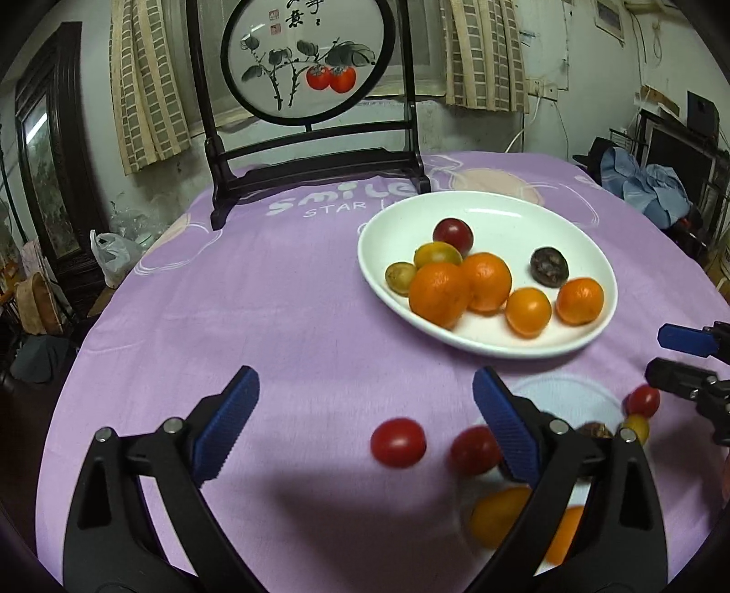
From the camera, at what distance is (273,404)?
0.170 meters

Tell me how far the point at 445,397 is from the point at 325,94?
42.4cm

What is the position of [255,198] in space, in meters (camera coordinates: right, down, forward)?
(-0.199, -0.165, 0.463)

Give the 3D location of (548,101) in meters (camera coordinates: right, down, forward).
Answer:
(0.809, -0.832, 0.828)

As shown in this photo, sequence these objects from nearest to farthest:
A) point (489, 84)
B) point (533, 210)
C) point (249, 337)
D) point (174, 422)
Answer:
point (174, 422) → point (249, 337) → point (533, 210) → point (489, 84)

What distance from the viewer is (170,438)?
0.188ft

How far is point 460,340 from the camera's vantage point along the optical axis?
157mm

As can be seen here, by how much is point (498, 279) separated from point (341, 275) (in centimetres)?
14.7

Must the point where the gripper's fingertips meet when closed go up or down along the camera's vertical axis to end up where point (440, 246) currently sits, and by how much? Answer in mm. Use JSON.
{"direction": "up", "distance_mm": 70}

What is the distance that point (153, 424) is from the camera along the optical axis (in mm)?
150

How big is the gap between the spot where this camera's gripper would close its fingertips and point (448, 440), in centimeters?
7.5

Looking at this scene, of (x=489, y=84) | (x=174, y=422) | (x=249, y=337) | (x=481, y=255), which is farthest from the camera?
(x=489, y=84)

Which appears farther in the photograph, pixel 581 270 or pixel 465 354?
pixel 581 270

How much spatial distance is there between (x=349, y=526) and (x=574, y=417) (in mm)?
157

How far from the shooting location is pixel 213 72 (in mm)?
751

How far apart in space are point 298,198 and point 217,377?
0.325 meters

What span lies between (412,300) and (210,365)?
6.51 inches

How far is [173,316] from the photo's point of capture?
0.777 feet

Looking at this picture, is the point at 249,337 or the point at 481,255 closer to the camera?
the point at 481,255

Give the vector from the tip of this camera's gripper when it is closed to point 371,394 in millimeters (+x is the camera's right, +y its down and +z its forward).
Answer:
(4, 33, 43)

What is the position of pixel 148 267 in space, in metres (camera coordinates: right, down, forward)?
(-0.307, -0.032, 0.309)

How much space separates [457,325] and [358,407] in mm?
93

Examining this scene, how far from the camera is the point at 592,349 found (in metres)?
0.171

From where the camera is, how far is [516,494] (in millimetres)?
91

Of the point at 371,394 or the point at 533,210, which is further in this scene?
the point at 533,210

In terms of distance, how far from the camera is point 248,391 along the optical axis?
9.8 centimetres

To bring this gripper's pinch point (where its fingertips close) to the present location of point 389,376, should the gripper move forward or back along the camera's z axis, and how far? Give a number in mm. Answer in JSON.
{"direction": "forward", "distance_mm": 52}
